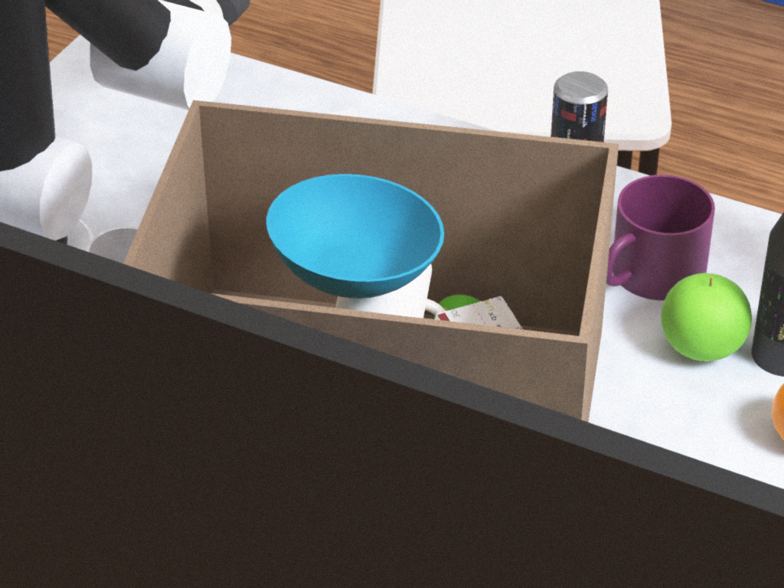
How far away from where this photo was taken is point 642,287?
1942 mm

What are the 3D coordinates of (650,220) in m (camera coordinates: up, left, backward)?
(0.072, -0.253, -1.995)

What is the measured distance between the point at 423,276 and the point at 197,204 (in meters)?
0.223

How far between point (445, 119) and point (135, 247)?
588 mm

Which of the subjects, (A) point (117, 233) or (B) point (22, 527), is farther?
(A) point (117, 233)

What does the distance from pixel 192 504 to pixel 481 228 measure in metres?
0.566

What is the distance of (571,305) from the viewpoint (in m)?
1.889

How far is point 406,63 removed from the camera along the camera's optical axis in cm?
308.2

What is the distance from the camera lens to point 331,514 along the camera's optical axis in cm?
129.9

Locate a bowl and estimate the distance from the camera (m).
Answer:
(354, 234), 1.786 m

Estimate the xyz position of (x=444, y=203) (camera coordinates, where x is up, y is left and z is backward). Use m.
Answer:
(0.082, -0.047, -1.836)

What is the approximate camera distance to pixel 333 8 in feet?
13.214

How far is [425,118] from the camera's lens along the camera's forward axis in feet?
7.112

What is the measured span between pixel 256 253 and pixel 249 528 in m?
0.598

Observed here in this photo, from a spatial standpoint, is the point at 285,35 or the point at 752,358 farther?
the point at 285,35

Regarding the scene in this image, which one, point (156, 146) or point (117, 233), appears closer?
point (117, 233)

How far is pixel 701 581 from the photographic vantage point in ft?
3.861

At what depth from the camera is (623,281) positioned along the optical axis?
76.21 inches
